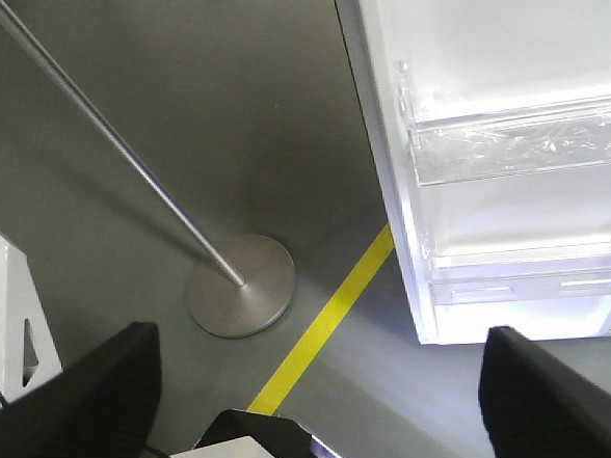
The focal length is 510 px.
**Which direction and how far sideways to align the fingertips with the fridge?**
Around 172mm right.

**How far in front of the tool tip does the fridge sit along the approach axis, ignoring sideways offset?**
That'd be 380mm.

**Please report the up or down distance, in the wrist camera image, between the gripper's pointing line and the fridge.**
Jog 9mm up.

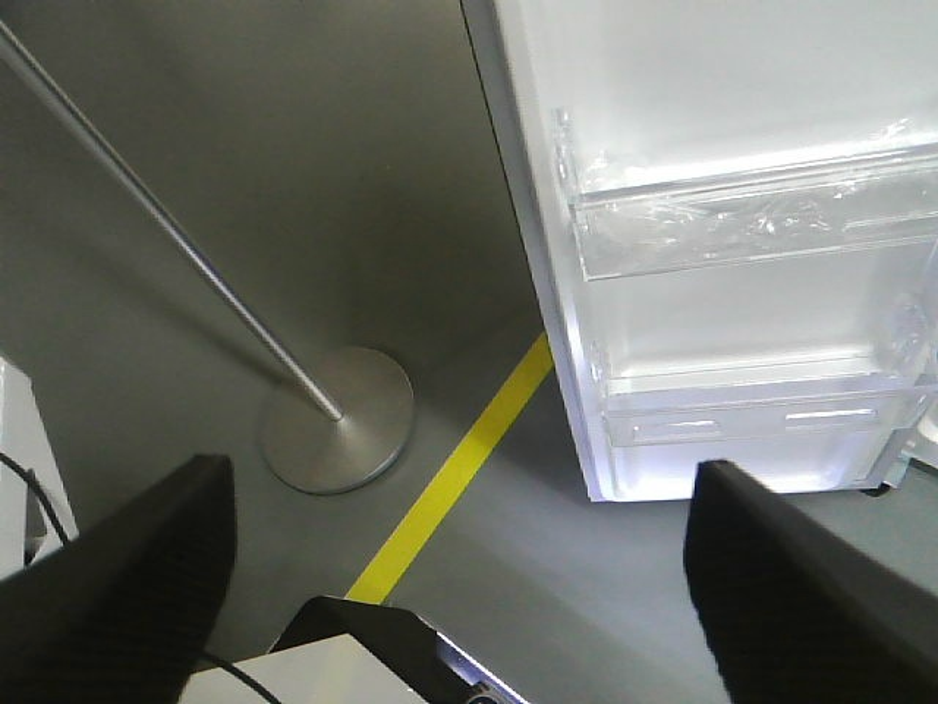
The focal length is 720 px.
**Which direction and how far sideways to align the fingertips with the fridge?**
Around 177mm right.

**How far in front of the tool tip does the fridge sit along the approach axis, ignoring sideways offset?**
That'd be 402mm.

